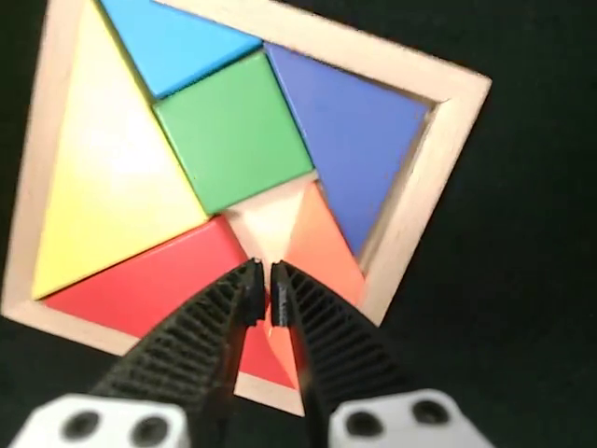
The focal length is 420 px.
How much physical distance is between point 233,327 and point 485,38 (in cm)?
10.0

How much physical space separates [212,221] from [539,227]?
0.326 ft

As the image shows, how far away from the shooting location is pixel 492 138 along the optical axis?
0.12 m

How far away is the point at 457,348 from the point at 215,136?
0.343 ft

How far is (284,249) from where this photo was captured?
0.14m

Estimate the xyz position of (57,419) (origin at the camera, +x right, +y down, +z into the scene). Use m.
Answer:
(-0.041, 0.035, 0.073)

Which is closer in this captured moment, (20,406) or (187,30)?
(187,30)

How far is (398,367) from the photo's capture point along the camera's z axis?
8.9cm

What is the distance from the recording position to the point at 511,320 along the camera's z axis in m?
0.14

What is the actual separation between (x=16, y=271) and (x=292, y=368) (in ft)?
0.32

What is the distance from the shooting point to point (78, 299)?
0.14 m

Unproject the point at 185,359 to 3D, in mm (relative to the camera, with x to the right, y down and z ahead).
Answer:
(-23, 30, 89)

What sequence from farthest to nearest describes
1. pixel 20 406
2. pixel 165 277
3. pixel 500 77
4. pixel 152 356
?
pixel 20 406, pixel 165 277, pixel 500 77, pixel 152 356

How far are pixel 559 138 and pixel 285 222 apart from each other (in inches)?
3.24

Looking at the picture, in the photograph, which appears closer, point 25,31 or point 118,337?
point 25,31

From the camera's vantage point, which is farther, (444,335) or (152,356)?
(444,335)

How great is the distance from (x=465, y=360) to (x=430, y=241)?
0.04 meters

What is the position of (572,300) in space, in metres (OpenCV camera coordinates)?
(0.088, 0.026, 0.135)

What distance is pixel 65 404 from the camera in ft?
0.25

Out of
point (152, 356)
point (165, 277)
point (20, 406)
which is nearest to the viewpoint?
point (152, 356)

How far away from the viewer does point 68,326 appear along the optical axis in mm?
146

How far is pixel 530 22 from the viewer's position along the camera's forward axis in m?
0.11

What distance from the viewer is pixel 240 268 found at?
122 millimetres
